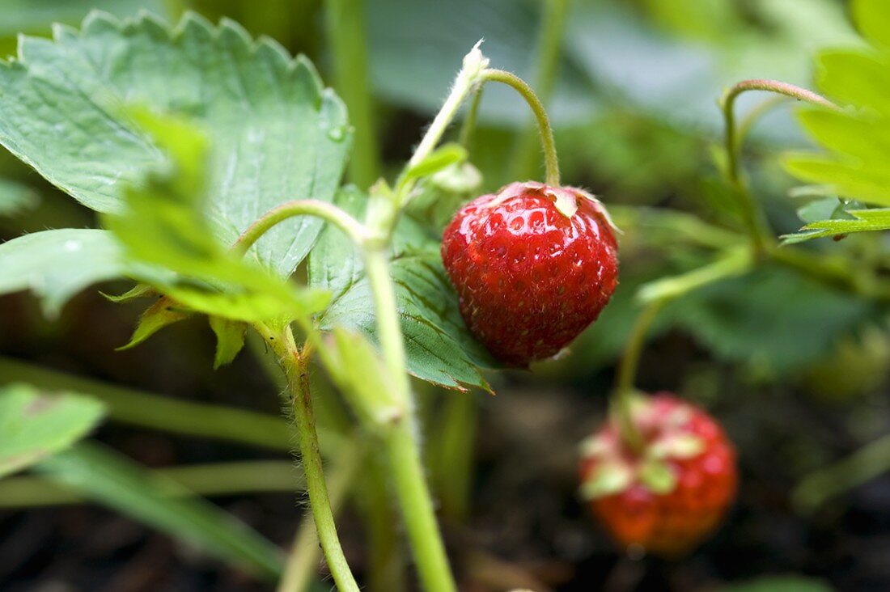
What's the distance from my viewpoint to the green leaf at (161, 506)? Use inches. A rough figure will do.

approximately 7 in

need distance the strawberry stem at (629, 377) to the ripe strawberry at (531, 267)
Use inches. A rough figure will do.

approximately 2 in

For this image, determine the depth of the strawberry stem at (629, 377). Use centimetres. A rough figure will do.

approximately 18 cm

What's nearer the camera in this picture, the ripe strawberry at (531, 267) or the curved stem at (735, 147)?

the ripe strawberry

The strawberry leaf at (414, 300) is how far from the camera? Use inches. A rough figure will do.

approximately 5 in

